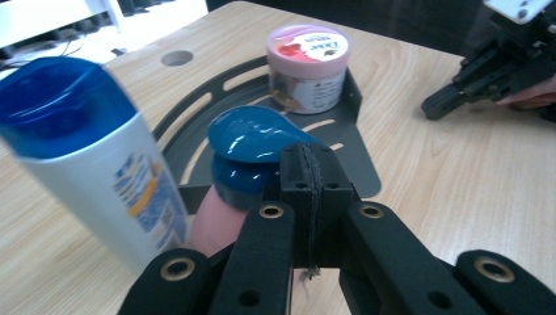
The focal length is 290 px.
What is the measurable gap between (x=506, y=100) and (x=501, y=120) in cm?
6.1

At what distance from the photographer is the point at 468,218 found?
0.824 feet

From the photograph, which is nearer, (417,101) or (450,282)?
(450,282)

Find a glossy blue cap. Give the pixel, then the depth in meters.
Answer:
(253, 134), 0.130 meters

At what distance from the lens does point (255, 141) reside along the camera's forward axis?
12.6 centimetres

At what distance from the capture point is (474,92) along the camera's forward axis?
11.88 inches

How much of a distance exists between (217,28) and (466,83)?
41.3cm

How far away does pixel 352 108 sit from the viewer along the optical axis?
339mm

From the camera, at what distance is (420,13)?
112.3 centimetres

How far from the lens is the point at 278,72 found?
0.32 meters

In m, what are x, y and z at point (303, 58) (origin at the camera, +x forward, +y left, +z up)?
(0.300, -0.027, 0.105)

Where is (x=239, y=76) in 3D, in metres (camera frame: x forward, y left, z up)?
(0.397, 0.054, 0.113)

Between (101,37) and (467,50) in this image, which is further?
(101,37)

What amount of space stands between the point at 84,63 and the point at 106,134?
29mm

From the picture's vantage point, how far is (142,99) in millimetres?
377

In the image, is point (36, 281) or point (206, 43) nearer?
point (36, 281)

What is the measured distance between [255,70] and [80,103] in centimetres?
31.9

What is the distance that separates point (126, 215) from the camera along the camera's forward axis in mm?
143
